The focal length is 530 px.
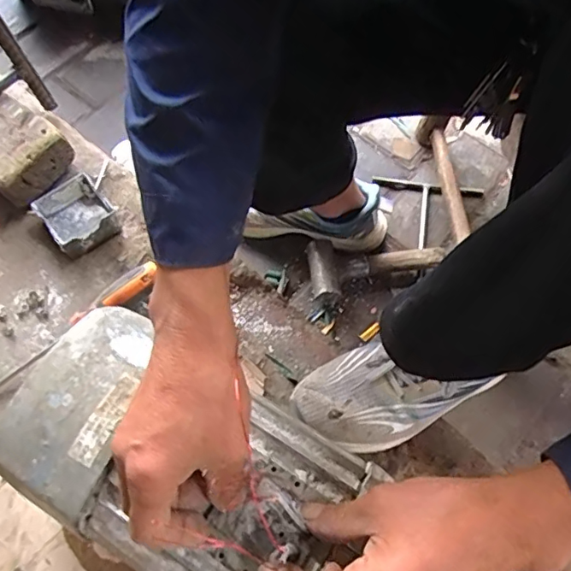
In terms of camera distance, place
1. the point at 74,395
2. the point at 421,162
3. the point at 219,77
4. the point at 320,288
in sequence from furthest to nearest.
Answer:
the point at 421,162 > the point at 320,288 > the point at 74,395 > the point at 219,77

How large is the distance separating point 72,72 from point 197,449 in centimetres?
90.9

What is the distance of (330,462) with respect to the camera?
40.7cm

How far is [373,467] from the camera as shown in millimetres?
404

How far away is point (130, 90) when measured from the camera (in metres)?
0.298

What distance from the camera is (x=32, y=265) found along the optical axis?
625 mm

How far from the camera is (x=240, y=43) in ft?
0.945

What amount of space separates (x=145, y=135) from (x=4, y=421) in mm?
247

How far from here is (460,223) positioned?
31.46 inches

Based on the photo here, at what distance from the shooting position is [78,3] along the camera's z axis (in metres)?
0.914

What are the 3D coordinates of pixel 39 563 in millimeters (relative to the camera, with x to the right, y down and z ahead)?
(-235, 266, 503)

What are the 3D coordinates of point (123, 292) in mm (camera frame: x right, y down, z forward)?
(-174, 8, 567)

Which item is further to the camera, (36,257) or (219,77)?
(36,257)

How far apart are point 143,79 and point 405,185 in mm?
657

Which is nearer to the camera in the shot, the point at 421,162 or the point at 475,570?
the point at 475,570

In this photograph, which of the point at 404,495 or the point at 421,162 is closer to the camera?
the point at 404,495

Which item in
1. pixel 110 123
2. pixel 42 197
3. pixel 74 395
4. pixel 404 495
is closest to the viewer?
pixel 404 495

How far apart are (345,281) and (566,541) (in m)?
0.521

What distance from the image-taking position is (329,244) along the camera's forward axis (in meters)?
0.792

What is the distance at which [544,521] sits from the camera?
0.970 ft

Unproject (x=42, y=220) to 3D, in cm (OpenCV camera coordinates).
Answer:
(-29.1, -7.8, 63.0)

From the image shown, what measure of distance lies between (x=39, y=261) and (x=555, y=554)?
582mm

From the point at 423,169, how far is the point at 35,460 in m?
0.726
